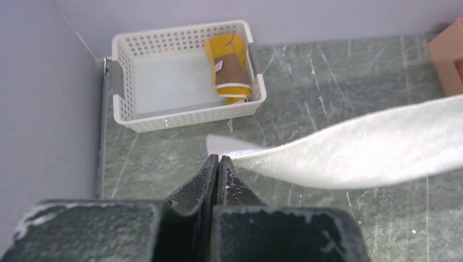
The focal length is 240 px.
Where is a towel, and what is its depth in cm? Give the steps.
Position in the image: (225, 49)
Edge pixels: (215, 72), (246, 65)
Apparent span = √((246 - 215)² + (72 - 65)²) = 32 px
Real span ≈ 6.9 cm
Depth = focal length · real span / apparent span = 240 · 6.9 / 32 = 51.8 cm
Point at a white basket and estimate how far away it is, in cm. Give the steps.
Position in the image: (162, 53)
Edge pixels: (179, 27), (192, 124)
Apparent span = √((192 - 179)² + (124 - 27)²) = 98 px
Real span ≈ 21.5 cm
Depth = focal length · real span / apparent span = 240 · 21.5 / 98 = 52.7 cm
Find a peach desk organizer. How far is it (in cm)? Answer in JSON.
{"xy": [446, 45], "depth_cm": 58.1}
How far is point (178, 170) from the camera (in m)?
0.498
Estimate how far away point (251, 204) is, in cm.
7.7
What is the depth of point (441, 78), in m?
0.594
